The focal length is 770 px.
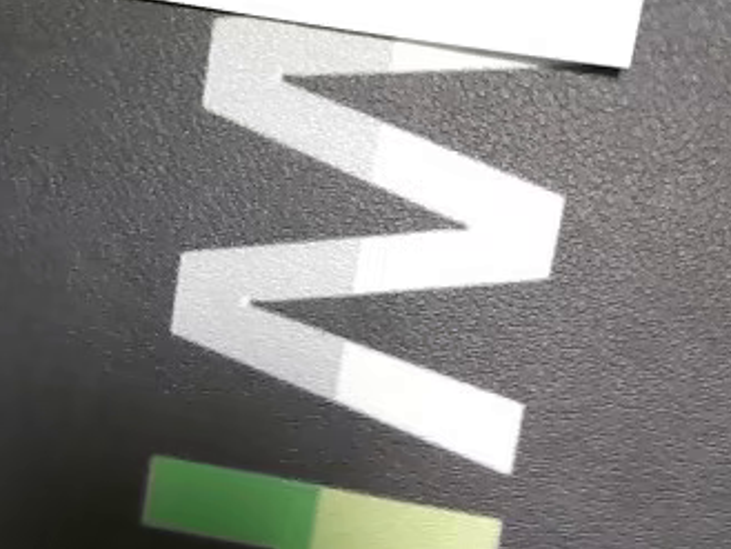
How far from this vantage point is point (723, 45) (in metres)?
0.106

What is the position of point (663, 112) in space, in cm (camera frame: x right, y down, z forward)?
(3.9, -2.0, 10.5)

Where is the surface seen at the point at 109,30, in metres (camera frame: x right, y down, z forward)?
(-0.032, -0.030, 0.104)

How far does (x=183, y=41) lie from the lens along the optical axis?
10.4 centimetres

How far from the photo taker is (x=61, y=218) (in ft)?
0.335

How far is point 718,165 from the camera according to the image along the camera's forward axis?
105mm

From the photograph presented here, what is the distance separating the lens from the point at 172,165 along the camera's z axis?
103mm

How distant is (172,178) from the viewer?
0.103 metres

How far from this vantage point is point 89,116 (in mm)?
103

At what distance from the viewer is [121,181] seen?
0.103m

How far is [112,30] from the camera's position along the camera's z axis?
10.4 cm
